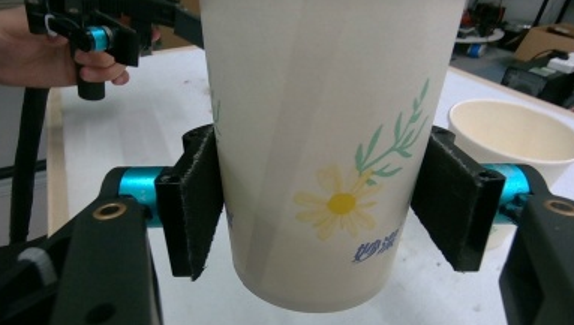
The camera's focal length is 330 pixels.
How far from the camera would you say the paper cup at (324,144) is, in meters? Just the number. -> 0.063
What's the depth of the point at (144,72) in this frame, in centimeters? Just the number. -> 45.6
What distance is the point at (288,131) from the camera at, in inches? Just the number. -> 2.5
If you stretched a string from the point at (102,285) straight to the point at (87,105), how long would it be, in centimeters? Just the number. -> 39.1
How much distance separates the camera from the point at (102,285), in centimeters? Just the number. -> 4.9
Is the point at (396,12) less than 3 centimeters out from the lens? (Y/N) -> N.
